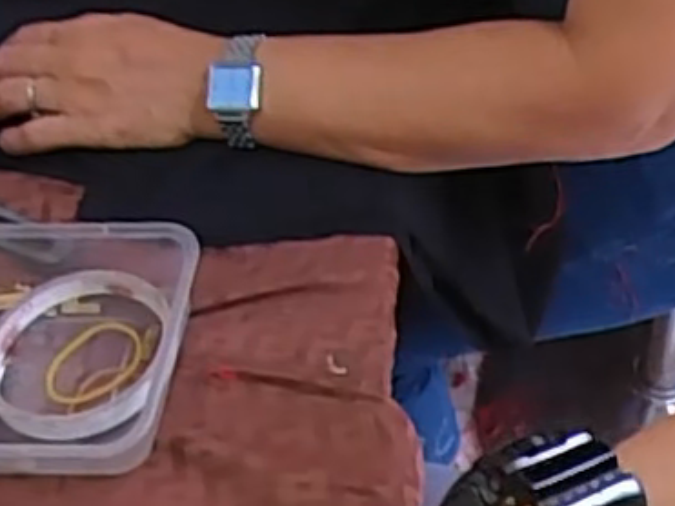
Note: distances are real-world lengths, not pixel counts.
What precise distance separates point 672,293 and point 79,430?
0.40 m

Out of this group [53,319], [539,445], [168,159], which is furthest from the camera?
[168,159]

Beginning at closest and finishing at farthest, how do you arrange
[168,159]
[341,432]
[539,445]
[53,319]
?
[539,445]
[341,432]
[53,319]
[168,159]

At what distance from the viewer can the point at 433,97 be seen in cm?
55.0

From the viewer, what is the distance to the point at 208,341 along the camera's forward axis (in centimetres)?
52.5

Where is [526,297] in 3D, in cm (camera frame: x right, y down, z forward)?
(12.3, 2.9, 70.7)

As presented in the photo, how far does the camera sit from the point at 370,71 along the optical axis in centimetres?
56.8

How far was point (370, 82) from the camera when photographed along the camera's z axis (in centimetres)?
56.4

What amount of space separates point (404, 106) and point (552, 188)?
6.09 inches

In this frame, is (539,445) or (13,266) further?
(13,266)

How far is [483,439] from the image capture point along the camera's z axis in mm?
1191

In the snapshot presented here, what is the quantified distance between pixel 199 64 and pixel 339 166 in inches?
3.68

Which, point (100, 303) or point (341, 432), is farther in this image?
point (100, 303)

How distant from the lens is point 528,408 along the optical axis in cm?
120.2

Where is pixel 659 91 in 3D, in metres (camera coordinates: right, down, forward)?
(0.160, -0.079, 0.526)

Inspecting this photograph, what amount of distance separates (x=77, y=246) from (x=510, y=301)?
0.890 ft

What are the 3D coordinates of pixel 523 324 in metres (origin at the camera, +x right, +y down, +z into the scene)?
(0.118, 0.046, 0.693)

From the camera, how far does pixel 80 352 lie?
52.4cm

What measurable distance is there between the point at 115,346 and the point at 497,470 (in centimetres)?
27.6

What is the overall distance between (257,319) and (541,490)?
264 millimetres

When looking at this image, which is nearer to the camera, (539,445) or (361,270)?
(539,445)

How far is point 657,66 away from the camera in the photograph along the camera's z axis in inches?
20.37

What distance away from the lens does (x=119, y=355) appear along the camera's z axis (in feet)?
1.72
